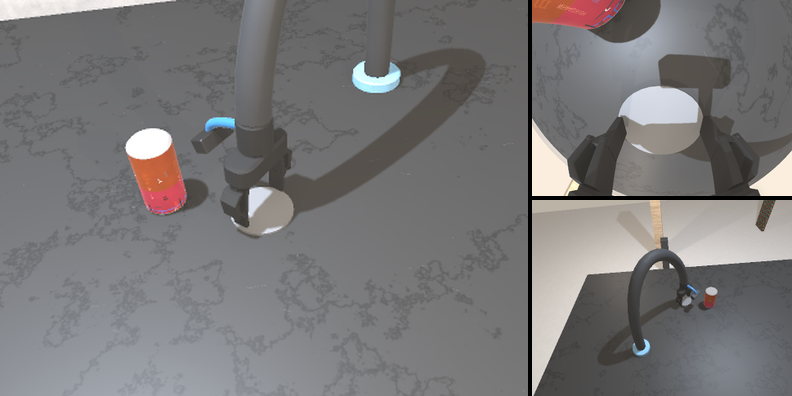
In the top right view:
From where the picture was taken, the coaster near (661, 119) is about 4 inches away.
Going straight from the coaster near (661, 119) to point (696, 0) covers 5 inches.
Point (654, 146) and point (696, 0) differ in depth, and the closer of them is point (696, 0).
Along the camera's viewing axis, point (686, 149) is 5 inches out.
In this photo, of point (700, 35) and point (551, 131), the more distant one is point (551, 131).
